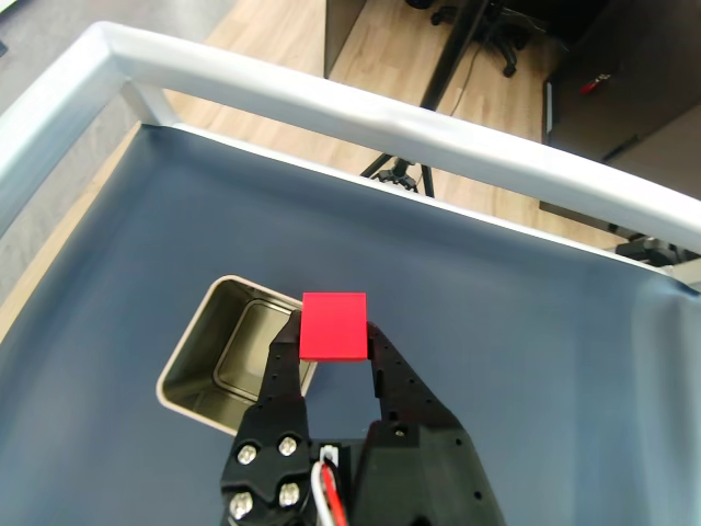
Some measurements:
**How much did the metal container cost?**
I can't tell what it cost from a photo.

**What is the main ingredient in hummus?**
Chickpeas

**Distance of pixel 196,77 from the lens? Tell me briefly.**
Depth: 0.215m.

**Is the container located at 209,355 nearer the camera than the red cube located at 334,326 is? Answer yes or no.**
no

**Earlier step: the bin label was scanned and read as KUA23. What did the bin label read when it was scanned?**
KUA23

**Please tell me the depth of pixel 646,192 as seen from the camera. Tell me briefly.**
Maybe 0.215m.

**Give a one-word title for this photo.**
Robotics

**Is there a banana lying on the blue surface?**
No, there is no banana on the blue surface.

